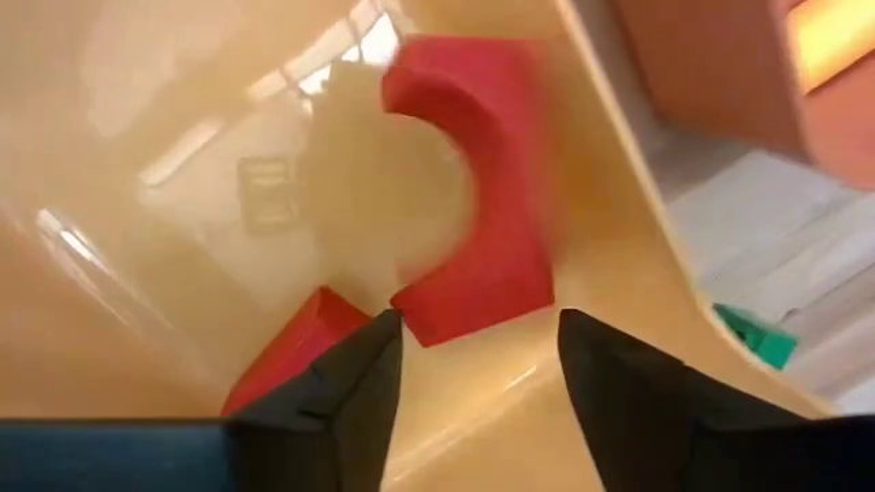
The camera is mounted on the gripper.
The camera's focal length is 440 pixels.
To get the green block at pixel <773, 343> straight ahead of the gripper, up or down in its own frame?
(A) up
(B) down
B

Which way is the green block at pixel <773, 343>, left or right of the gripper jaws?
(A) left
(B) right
B

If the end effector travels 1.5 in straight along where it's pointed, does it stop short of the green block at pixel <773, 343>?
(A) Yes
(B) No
A

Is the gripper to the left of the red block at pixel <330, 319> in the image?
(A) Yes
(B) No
B

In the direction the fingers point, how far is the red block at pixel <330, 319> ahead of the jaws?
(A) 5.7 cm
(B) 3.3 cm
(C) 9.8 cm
B

